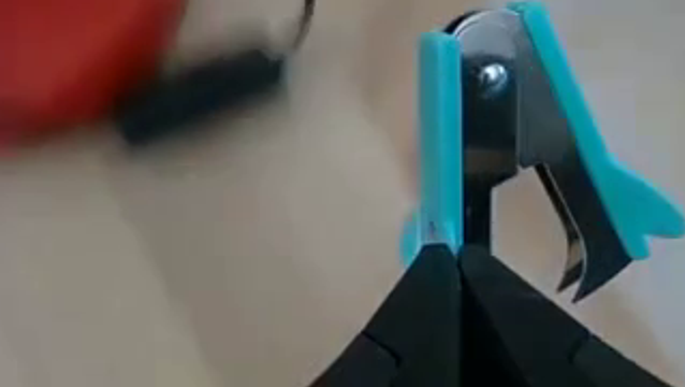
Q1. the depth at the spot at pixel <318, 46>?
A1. 26.1 centimeters

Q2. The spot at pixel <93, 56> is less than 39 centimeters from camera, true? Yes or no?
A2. yes

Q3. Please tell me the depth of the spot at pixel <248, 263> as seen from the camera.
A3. 24.9 centimeters

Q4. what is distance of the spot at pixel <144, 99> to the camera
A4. 23.6 centimeters

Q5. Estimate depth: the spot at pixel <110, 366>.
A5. 24.4 centimeters

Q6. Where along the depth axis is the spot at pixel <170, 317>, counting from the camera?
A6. 24.7 centimeters

